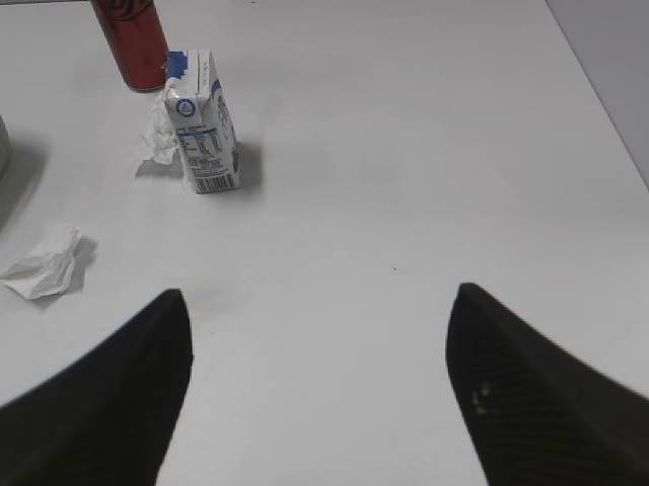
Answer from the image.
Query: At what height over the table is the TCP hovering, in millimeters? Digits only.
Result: 215
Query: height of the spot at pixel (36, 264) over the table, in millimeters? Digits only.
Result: 26
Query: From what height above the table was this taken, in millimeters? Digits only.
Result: 327
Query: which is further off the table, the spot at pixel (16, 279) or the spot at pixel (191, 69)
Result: spot at pixel (191, 69)
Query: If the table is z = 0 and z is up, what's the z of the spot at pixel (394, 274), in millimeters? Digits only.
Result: 0
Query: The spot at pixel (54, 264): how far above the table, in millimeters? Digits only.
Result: 23
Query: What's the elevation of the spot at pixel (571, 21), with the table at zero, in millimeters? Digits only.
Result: 17
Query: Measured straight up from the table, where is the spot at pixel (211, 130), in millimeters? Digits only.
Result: 69
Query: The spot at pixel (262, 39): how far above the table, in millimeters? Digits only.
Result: 0
